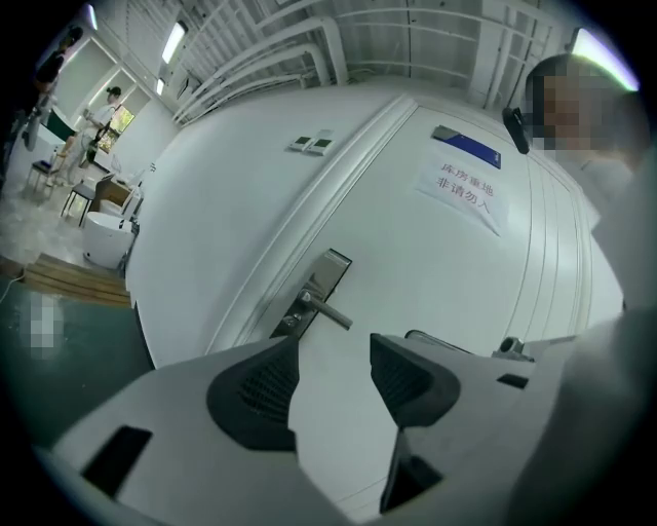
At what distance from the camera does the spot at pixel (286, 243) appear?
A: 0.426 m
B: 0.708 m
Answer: A
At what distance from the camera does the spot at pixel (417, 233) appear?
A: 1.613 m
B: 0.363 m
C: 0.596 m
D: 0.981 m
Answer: B
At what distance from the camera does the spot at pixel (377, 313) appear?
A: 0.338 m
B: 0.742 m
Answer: A
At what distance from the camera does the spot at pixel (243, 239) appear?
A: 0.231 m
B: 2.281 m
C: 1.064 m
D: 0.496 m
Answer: D
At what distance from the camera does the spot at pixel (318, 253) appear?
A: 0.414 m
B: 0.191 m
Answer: A
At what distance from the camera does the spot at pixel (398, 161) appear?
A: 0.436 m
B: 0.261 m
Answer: A
